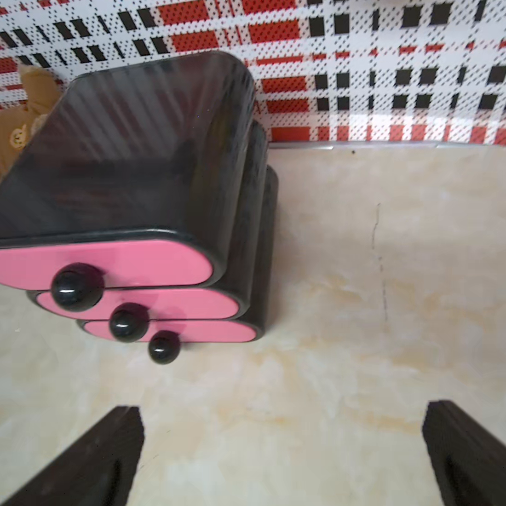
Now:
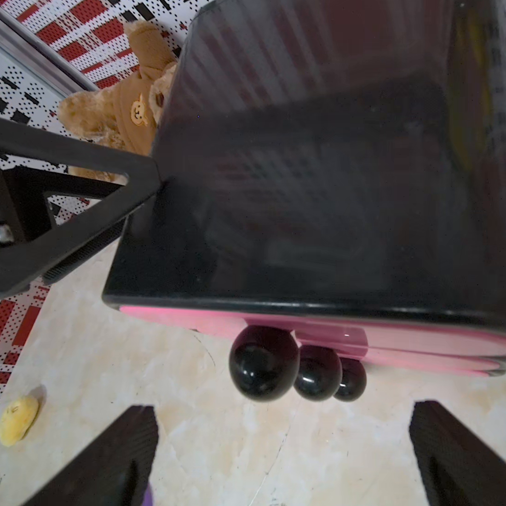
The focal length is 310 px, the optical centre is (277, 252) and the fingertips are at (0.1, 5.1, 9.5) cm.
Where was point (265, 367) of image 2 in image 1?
[76, 287]
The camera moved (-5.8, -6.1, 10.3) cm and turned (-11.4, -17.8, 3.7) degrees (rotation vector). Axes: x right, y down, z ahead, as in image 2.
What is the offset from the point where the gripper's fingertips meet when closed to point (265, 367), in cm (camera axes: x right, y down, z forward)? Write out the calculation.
Same point in image 1: (76, 287)
Lens distortion: small
Without the rotation = (76, 287) rotated by (11.4, 17.8, -3.7) degrees = (194, 232)
Disparity in y = 232 - 367 = -135 px
Pixels from centre = 232 - 252 = -20 px
Depth = (focal length * move down - pixels from centre * move ahead) / disparity = (310 * (-6.1) - (-20) * 10.3) / (-135) = (-1891 - (-206)) / (-135) = -1685 / (-135) = 12.5 cm
Right of the camera ≈ -0.5 cm
Down from the camera ≈ 4.3 cm
Offset = (right, down, depth) - fingertips = (-0.5, 4.3, 12.5) - (0.1, 5.1, 9.5) = (-0.6, -0.8, 3.0) cm
Would closing now pinch that exact spot? no
